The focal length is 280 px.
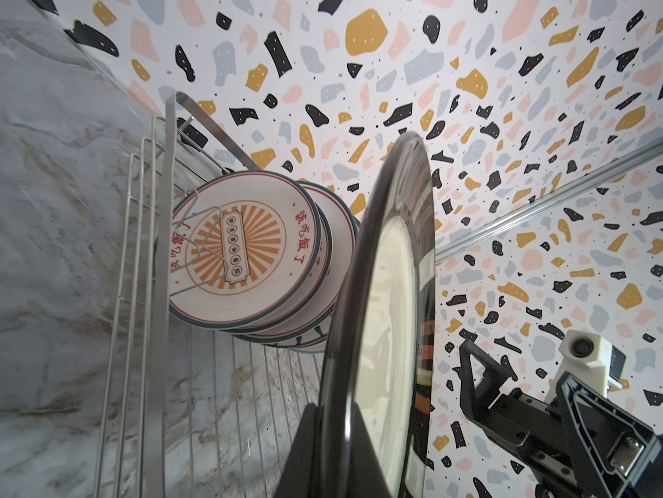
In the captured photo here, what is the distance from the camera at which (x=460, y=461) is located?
65.9cm

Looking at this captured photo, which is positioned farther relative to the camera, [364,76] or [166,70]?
[364,76]

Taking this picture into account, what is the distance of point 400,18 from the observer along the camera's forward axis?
0.44 meters

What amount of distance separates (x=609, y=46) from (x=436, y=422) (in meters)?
0.84

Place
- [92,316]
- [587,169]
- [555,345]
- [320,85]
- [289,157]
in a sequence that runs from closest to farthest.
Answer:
1. [92,316]
2. [320,85]
3. [289,157]
4. [555,345]
5. [587,169]

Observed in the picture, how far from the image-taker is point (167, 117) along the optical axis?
267mm

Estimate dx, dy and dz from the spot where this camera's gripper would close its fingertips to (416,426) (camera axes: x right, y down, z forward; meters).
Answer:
(0.065, 0.070, 0.113)

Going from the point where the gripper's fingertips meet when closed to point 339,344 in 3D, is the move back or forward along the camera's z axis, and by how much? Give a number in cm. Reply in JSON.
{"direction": "back", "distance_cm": 1.8}

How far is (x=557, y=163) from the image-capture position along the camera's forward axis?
74.7 centimetres

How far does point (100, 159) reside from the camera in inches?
12.09

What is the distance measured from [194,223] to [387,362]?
0.26 m

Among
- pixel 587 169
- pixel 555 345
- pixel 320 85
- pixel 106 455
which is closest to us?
pixel 106 455

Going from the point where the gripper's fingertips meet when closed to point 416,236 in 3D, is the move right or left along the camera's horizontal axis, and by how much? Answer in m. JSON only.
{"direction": "right", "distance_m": 0.064}

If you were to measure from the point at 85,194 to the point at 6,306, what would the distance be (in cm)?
12.4

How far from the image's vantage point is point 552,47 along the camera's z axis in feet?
1.74

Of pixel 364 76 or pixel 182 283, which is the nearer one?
pixel 182 283

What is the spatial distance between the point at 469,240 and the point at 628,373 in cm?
44.9

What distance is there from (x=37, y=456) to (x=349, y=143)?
0.56 meters

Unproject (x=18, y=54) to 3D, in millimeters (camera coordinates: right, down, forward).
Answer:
(-305, -176, 278)

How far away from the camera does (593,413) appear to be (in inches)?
8.71

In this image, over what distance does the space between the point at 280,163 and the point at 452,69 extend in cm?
35.4

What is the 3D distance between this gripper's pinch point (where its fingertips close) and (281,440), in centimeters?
33.3

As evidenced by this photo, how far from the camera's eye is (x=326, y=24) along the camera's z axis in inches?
16.84

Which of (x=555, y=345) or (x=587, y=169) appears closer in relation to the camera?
(x=555, y=345)

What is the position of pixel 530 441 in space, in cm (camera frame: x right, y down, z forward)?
(19.0, 17.2, 25.9)

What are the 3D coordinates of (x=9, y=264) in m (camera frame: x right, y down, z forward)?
(-0.233, 0.010, 0.198)

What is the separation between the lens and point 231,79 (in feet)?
1.48
